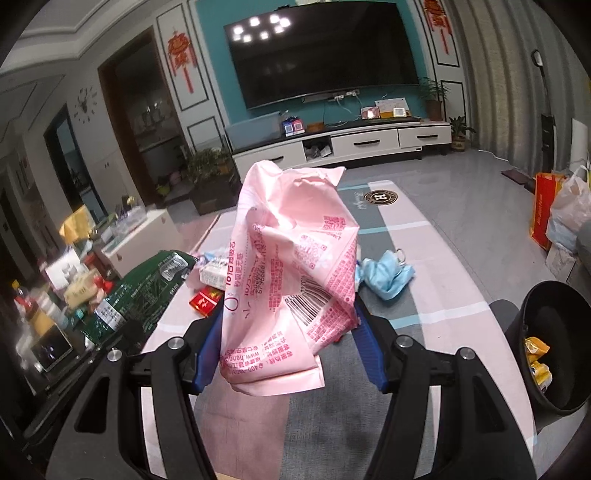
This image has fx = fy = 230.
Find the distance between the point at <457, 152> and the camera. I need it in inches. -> 72.1 in
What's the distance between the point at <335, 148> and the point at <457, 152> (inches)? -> 54.1 in
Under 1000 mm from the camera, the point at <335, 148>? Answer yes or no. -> No
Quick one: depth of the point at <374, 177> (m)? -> 1.689 m
